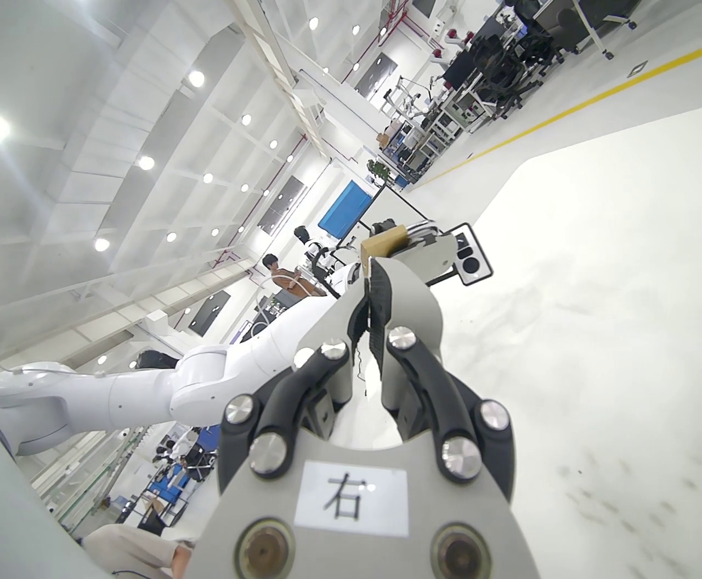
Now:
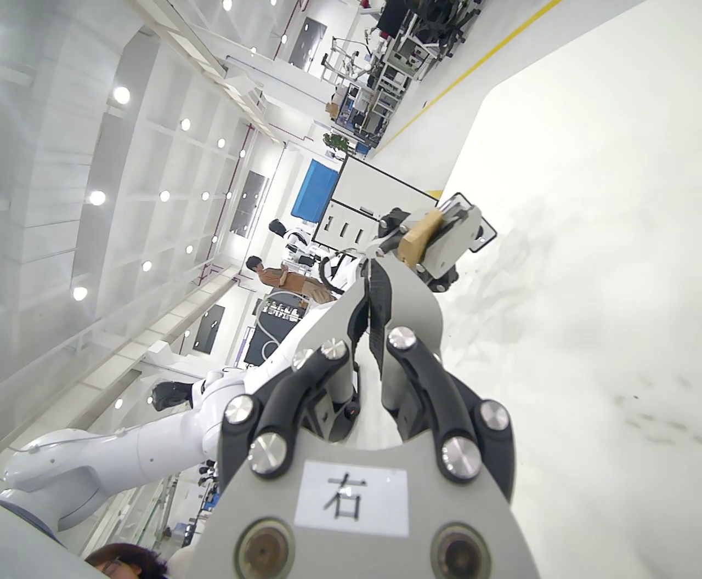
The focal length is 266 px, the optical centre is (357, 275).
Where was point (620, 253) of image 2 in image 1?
[603, 333]
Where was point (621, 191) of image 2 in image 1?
[617, 277]
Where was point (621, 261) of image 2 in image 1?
[601, 341]
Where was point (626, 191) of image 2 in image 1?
[622, 278]
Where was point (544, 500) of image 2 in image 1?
hidden
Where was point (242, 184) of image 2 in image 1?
[281, 186]
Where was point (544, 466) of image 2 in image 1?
hidden
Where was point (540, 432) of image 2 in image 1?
hidden
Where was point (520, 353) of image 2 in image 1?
hidden
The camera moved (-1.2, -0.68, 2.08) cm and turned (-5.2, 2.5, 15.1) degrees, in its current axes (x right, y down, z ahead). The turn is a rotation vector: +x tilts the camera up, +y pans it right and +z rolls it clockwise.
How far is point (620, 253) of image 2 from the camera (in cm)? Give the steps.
Same point in image 1: (603, 333)
Lens distortion: too large to triangulate
Estimated depth: about 21.1 cm
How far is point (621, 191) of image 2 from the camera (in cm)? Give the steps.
Same point in image 1: (617, 277)
Lens distortion: too large to triangulate
Estimated depth: about 22.8 cm
